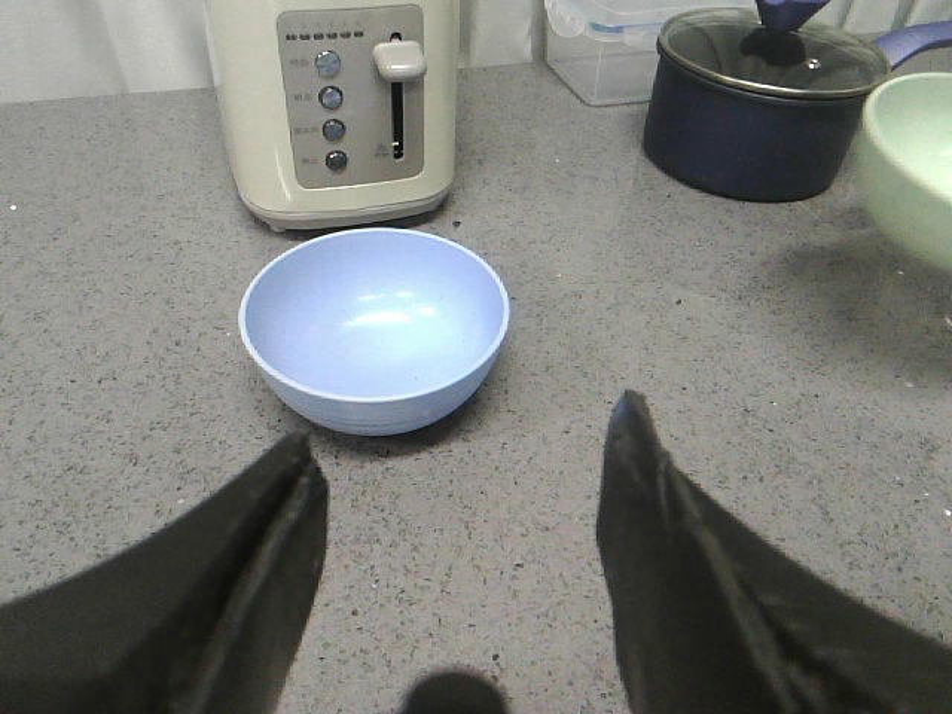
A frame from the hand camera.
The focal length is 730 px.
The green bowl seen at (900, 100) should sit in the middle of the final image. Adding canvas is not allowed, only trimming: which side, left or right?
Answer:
Left
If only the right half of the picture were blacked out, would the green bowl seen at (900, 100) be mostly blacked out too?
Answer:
Yes
